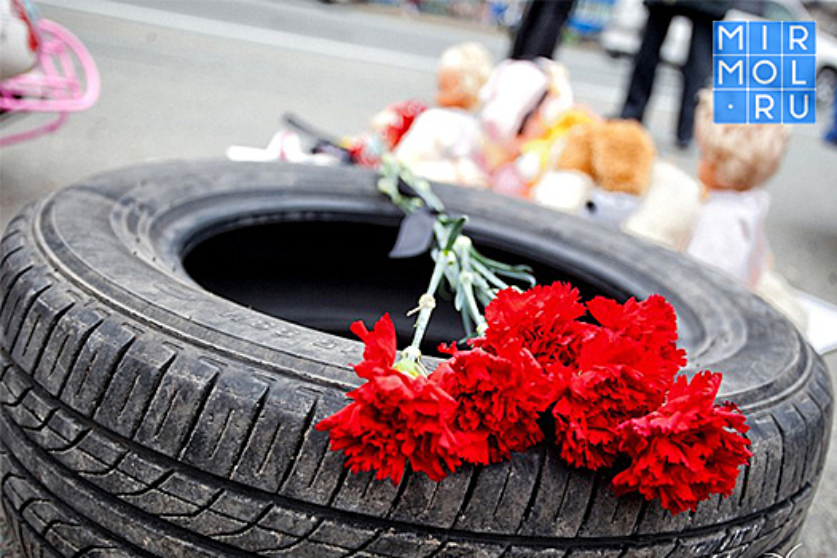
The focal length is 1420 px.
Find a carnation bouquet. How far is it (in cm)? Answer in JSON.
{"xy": [534, 377], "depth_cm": 81.9}
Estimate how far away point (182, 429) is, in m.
0.846
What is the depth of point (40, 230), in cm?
98.2
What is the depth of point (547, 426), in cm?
84.9
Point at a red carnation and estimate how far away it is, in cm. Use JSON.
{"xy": [392, 415], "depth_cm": 79.5}
